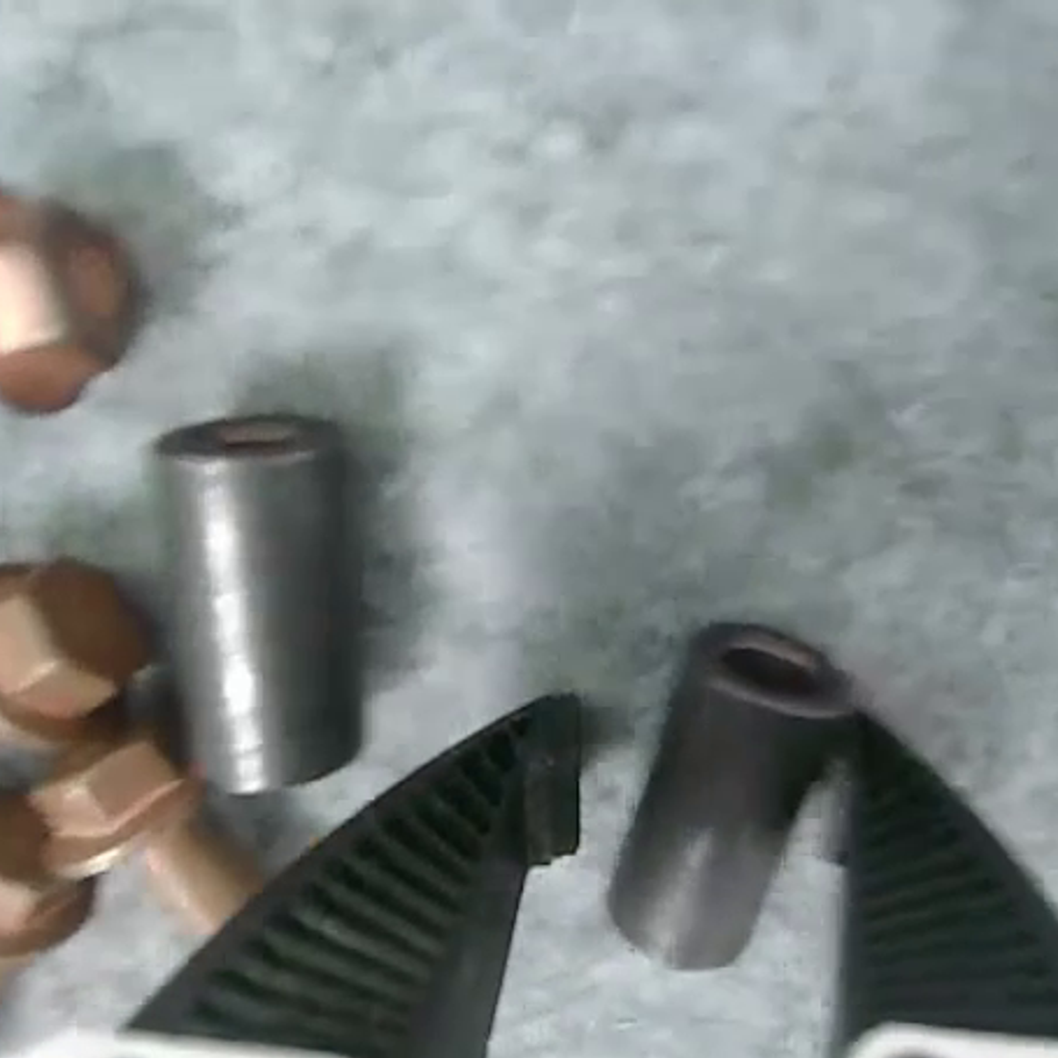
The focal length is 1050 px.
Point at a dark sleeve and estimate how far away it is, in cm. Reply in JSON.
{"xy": [724, 791], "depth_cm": 10.8}
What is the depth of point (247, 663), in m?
0.101
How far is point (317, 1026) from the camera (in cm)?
8.1
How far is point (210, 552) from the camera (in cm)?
9.7
